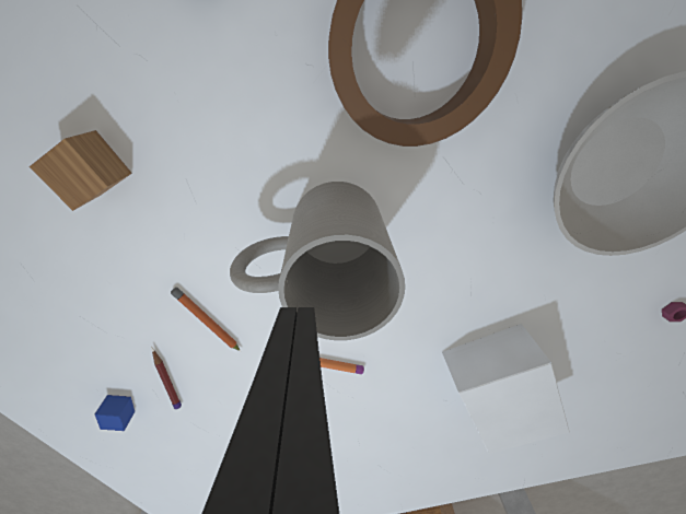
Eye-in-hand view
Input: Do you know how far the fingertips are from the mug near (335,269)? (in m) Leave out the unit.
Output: 0.138
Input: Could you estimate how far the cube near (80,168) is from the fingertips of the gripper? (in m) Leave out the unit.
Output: 0.180
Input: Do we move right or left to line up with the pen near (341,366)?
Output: right
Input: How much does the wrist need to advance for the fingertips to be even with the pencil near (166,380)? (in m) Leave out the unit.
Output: 0.133
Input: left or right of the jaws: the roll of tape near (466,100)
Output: right
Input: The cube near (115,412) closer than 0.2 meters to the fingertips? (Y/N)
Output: N
